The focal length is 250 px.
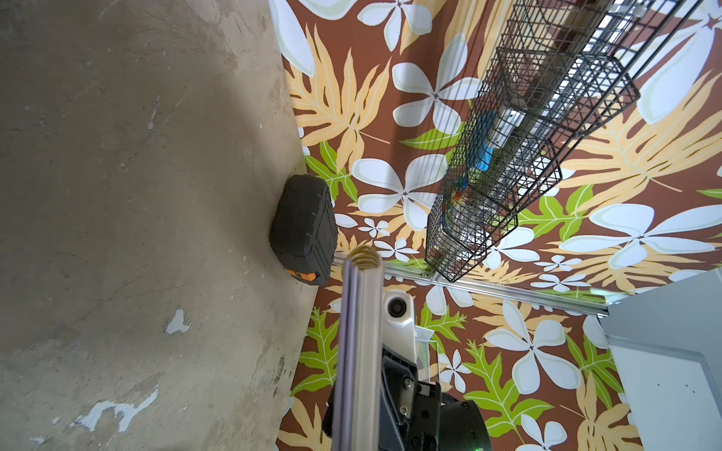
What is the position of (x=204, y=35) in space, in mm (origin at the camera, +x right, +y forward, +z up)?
(-134, 216, 152)

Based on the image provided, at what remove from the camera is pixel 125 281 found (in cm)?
18.0

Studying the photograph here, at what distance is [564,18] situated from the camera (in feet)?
0.936

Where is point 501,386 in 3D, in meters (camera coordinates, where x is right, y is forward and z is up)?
(0.399, 0.711, -0.427)

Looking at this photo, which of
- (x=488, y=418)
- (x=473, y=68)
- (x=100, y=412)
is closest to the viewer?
(x=100, y=412)

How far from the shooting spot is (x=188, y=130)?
21.5 centimetres

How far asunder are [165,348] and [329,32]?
40.0 centimetres

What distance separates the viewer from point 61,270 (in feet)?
0.468

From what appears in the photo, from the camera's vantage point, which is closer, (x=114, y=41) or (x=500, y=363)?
(x=114, y=41)

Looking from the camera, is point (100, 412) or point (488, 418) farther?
point (488, 418)

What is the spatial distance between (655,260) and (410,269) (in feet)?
1.947

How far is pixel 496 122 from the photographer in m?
0.256

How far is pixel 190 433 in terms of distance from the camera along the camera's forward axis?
11.00 inches

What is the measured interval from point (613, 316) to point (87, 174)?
3.880ft

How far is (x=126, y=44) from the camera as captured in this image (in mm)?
158

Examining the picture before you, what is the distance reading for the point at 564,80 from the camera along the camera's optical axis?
11.96 inches

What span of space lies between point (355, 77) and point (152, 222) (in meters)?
0.330
